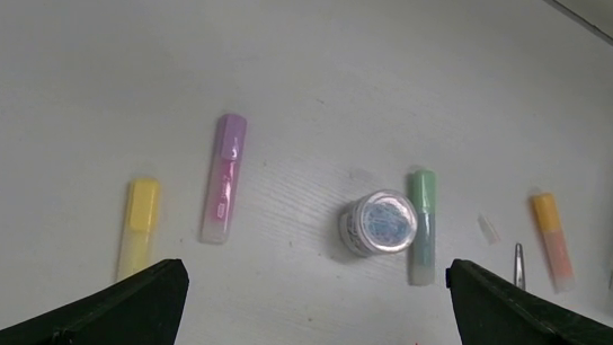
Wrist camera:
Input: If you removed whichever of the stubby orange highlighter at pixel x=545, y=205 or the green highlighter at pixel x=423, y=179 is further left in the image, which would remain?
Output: the stubby orange highlighter
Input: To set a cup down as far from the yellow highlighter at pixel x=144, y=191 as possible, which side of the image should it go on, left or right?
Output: right
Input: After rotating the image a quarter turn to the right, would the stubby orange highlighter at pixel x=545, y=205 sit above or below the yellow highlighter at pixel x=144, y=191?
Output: below
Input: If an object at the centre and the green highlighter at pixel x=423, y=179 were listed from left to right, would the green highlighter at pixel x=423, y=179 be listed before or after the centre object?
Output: after
